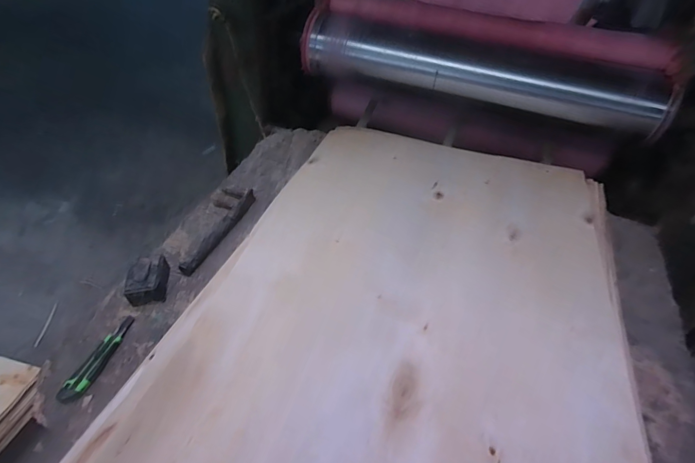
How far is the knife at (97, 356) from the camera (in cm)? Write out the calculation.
Edges: (134, 319), (59, 401)
True size across the line of sight ~ 22.4 cm
Apparent size = sqrt((134 - 59)**2 + (401 - 319)**2) = 111 px
Focal length ~ 370 px
Distance = focal length * true size / apparent size = 370 * 22.4 / 111 = 74.7 cm
